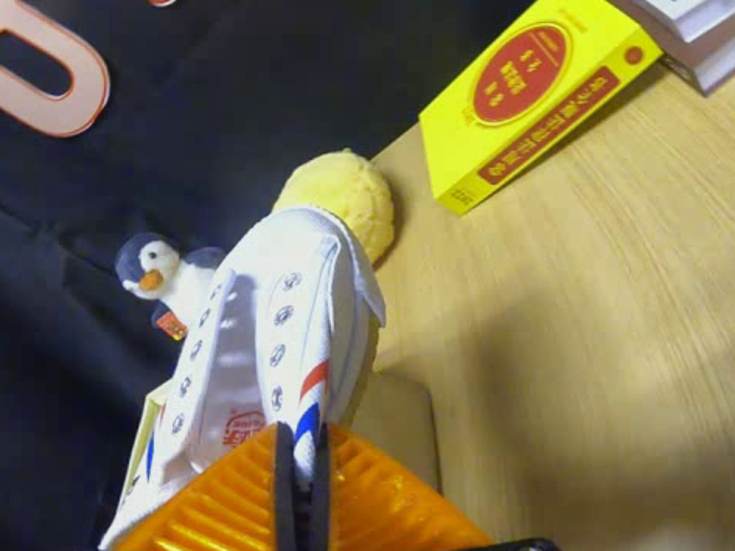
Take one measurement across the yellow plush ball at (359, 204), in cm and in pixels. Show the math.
Physical size ≈ 13.2 cm
Opposite edges: (294, 170), (397, 225)
Apparent size = √((397 - 294)² + (225 - 170)²) = 117 px
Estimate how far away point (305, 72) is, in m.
0.746
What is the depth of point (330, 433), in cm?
12.5
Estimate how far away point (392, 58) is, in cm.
70.5
